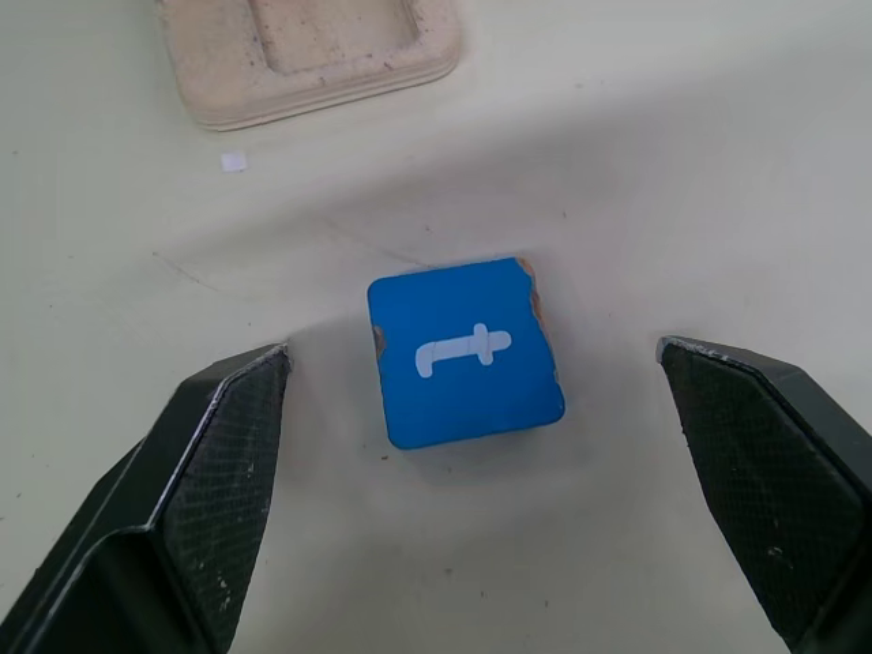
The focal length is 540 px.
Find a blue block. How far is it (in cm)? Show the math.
Pixel: (468, 371)
Endpoints: (449, 268), (479, 436)
Span in pixels = sqrt((479 - 449)**2 + (436 - 268)**2) = 171 px
True span ~ 3.1 cm
Distance = focal length * true span / span in pixels = 540 * 3.1 / 171 = 9.8 cm
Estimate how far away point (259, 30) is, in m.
0.115
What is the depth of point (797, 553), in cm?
6.6
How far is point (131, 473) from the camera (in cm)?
6.1
